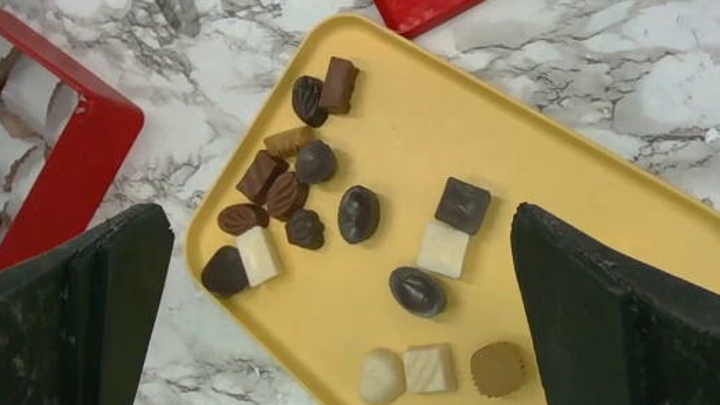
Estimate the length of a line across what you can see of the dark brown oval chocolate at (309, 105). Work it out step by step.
Physical size ≈ 3.6 cm
Edge pixels: (305, 75), (312, 127)
Size in the image = √((312 - 305)² + (127 - 75)²) = 52 px
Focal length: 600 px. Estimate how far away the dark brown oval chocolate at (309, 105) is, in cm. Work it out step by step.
Depth = focal length × physical size / size in the image = 600 × 3.6 / 52 = 41.5 cm
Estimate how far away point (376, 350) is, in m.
0.37
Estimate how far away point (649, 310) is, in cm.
8.0
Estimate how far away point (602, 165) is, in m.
0.34
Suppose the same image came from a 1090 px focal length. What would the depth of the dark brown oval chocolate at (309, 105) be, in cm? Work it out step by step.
Depth = focal length × physical size / size in the image = 1090 × 3.6 / 52 = 75.5 cm
